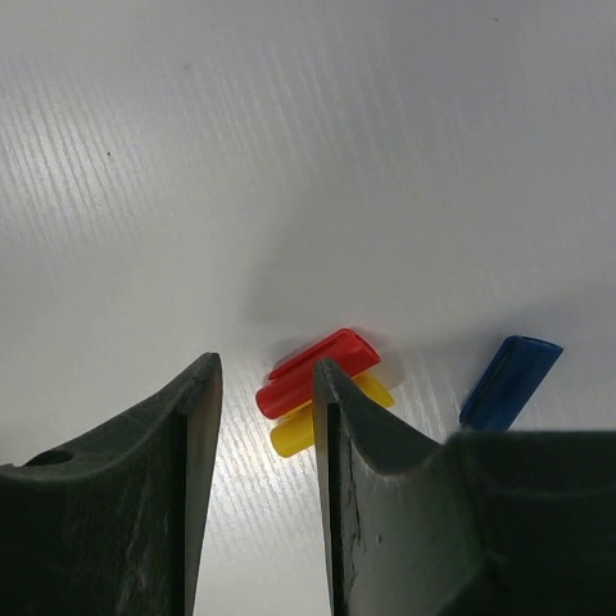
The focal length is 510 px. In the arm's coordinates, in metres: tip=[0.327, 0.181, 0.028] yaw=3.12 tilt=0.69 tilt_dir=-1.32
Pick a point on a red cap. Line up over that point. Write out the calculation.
Red cap: pixel (286, 392)
Going straight down, the gripper lands at: (289, 344)
Gap right in the image: about 0.000 m
Gap up in the image: about -0.014 m
Image right, in the arm's axes = (cos(yaw), sin(yaw)) = (cos(3.12), sin(3.12)) = (-1.000, 0.022)
Image up, in the arm's axes = (-sin(yaw), cos(yaw)) = (-0.022, -1.000)
Move = gap right * image right + gap up * image up = 0.000 * (-1.000, 0.022) + (-0.014) * (-0.022, -1.000) = (0.000, 0.014) m
Goal = tip + move = (0.327, 0.181) + (0.000, 0.014) = (0.327, 0.195) m
Length of the move = sqrt(0.000^2 + 0.014^2) = 0.014 m
Lined up already (within 0.02 m)? 0.014 < 0.02, so yes
